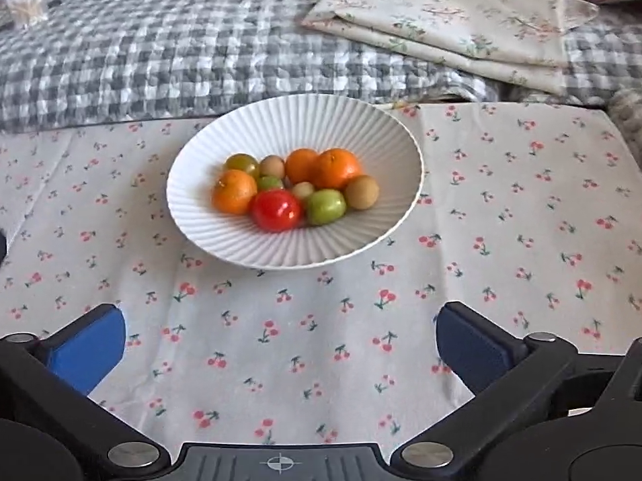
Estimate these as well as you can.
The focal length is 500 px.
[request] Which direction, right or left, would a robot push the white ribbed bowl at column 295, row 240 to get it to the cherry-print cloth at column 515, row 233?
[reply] right
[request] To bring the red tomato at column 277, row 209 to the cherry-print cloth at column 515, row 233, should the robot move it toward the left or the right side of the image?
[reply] right
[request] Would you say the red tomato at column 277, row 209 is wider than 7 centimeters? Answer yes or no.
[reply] no
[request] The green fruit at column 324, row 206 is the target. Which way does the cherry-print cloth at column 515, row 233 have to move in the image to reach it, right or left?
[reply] left
